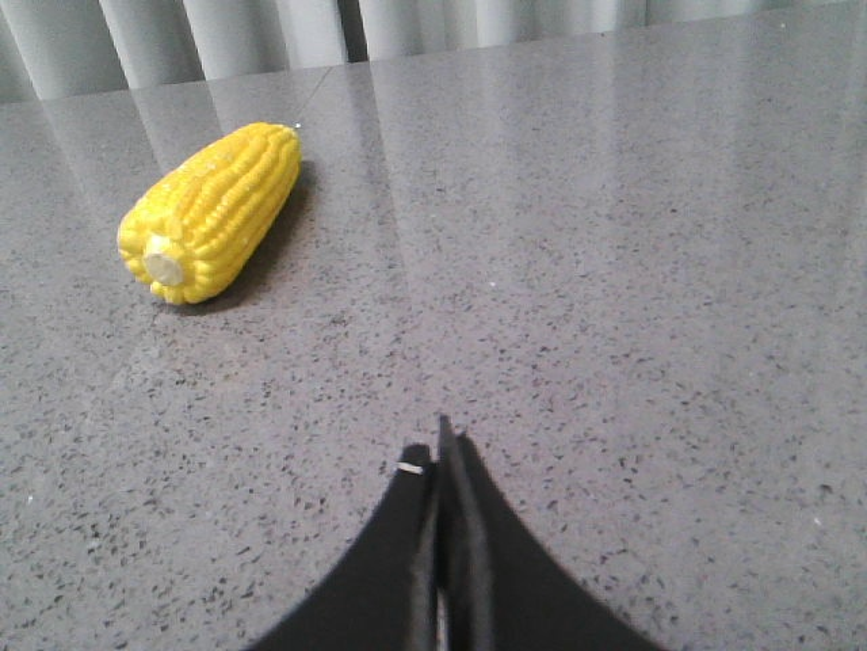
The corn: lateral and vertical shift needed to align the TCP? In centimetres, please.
10 centimeters left, 1 centimeter up
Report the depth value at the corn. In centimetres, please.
29 centimeters
